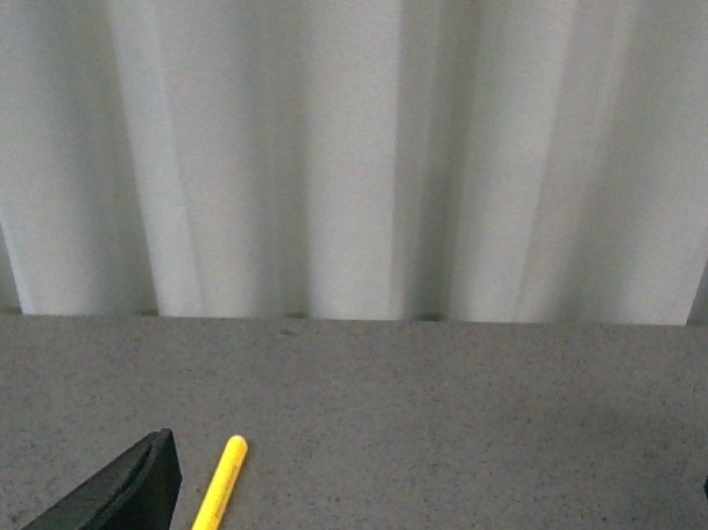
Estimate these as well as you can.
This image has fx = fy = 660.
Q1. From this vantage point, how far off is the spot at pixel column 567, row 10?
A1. Maybe 50.4 cm.

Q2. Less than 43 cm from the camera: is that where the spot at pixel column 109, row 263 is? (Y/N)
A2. N

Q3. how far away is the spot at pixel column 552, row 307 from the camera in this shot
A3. It's 65.4 cm away.

